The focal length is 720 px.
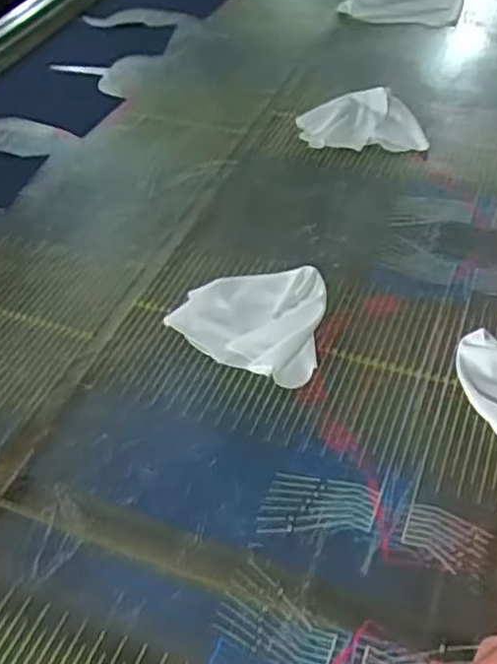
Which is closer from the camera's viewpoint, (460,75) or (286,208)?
(286,208)

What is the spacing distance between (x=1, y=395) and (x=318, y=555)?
0.401 meters

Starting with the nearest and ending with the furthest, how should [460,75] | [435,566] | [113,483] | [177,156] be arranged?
[435,566], [113,483], [177,156], [460,75]

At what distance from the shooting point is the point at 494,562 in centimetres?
64.9

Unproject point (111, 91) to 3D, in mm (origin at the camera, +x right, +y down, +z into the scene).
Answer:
(-246, -433, 1287)

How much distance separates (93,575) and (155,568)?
0.057m

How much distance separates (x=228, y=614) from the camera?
0.633 m

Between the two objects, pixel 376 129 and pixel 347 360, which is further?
pixel 376 129

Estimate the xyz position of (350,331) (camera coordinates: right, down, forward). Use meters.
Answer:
(0.121, -0.001, 0.843)

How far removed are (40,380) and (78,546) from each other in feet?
0.713

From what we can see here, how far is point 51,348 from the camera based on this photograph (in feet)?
2.837

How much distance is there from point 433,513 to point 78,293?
509 mm

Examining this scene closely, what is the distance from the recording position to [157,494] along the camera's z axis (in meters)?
0.729

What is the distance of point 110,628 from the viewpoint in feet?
2.059

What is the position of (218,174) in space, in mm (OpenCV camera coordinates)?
(-44, -233, 1060)

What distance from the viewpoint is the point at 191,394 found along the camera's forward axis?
793 millimetres

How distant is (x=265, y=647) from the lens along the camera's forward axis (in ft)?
1.999

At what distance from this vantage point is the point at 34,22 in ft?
4.954

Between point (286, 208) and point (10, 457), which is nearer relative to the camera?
point (10, 457)

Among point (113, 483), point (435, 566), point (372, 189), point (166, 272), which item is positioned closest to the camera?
point (435, 566)

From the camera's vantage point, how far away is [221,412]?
0.764m

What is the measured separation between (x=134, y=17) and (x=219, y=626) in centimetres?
119.1

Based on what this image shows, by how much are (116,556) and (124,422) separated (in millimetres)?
149
